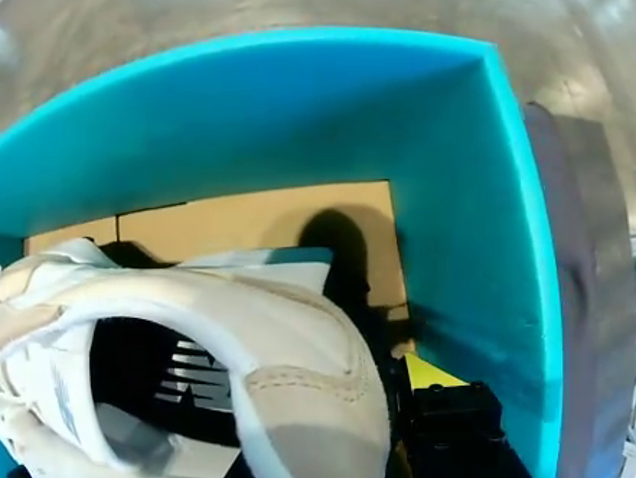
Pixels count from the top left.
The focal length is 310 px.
In this image, which is closer: the point at (511, 376) or the point at (450, 334)?
=> It looks like the point at (511, 376) is nearer.
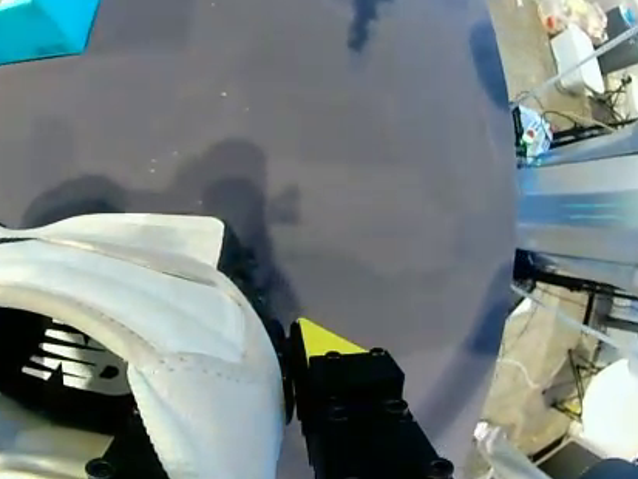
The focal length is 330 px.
In this image, which is closer: the point at (209, 197) or the point at (453, 336)?
=> It looks like the point at (209, 197) is nearer.
